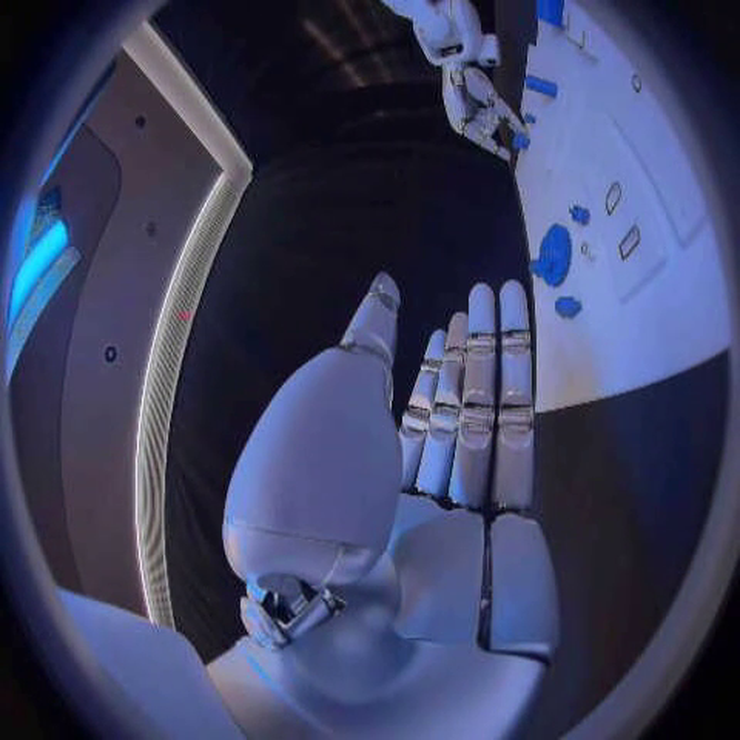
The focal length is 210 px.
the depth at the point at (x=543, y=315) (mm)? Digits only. 229
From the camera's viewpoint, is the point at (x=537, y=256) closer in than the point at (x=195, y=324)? Yes
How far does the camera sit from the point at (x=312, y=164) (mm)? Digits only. 1032
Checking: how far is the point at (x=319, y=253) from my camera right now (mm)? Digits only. 795
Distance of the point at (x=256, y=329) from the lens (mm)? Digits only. 824
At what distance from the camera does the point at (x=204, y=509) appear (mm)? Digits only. 722
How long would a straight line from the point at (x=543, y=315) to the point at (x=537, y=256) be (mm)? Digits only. 78
